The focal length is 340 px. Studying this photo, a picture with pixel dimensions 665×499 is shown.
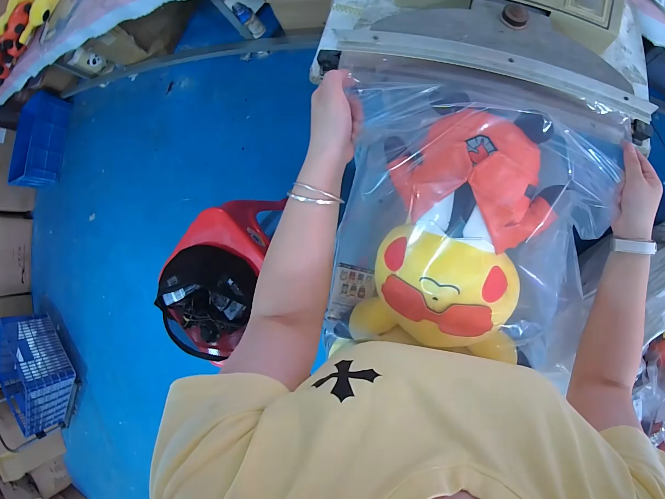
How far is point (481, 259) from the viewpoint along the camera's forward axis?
302mm

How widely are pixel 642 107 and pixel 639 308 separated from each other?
246mm

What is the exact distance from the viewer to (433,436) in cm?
19.3

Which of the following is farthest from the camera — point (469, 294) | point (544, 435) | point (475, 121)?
point (469, 294)

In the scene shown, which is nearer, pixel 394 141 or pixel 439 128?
pixel 439 128

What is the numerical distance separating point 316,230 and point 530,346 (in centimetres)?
36.3

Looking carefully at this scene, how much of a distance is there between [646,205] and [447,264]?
0.251m

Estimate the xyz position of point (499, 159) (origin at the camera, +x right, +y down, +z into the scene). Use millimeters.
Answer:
(151, -84, 272)

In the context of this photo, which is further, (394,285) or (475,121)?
(394,285)

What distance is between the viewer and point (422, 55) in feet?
1.052

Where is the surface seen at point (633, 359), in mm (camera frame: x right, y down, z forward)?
(339, 134, 254)

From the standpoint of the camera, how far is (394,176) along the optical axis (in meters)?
0.365

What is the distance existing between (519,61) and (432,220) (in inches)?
8.01

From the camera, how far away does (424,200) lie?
32.4 cm

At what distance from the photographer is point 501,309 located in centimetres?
32.1

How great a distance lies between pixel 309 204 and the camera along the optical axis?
1.167ft

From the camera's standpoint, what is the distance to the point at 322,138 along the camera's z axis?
0.340 m

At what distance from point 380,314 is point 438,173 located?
0.622 feet

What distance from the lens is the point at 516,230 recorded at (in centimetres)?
29.2

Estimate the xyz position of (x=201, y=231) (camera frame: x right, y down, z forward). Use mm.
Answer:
(-294, -39, 706)

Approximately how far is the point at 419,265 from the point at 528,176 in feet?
0.469

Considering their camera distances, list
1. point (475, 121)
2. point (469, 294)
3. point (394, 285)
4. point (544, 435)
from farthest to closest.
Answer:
point (394, 285)
point (469, 294)
point (475, 121)
point (544, 435)
